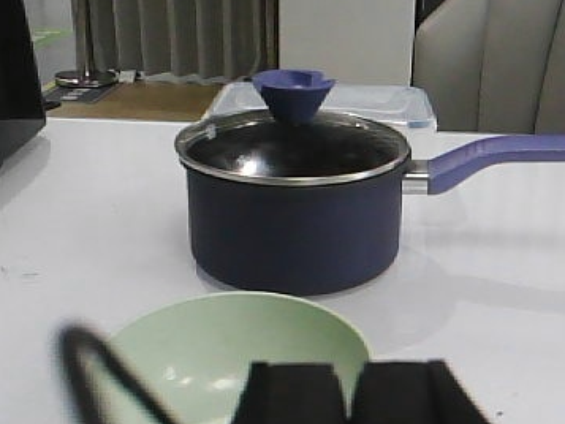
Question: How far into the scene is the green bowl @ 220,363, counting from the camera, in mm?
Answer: Approx. 432 millimeters.

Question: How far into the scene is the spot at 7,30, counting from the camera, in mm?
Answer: Approx. 770 millimeters.

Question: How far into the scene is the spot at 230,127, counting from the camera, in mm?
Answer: Approx. 591 millimeters.

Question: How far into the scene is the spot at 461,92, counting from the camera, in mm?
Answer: Approx. 1575 millimeters.

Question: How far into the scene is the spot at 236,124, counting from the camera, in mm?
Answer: Approx. 595 millimeters.

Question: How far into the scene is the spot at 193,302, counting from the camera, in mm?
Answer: Approx. 428 millimeters.

